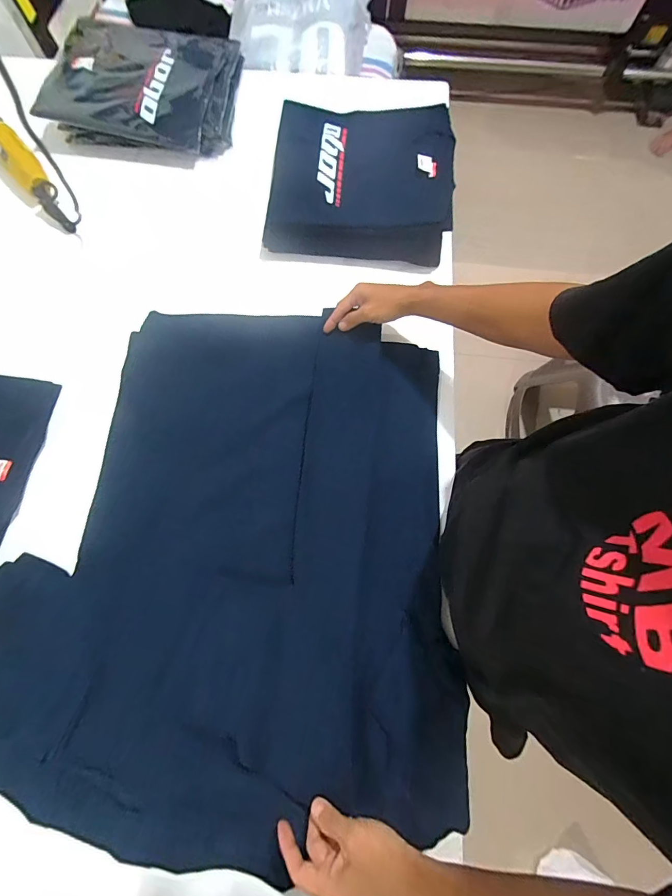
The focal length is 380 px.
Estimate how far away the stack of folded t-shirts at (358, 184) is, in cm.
72.9
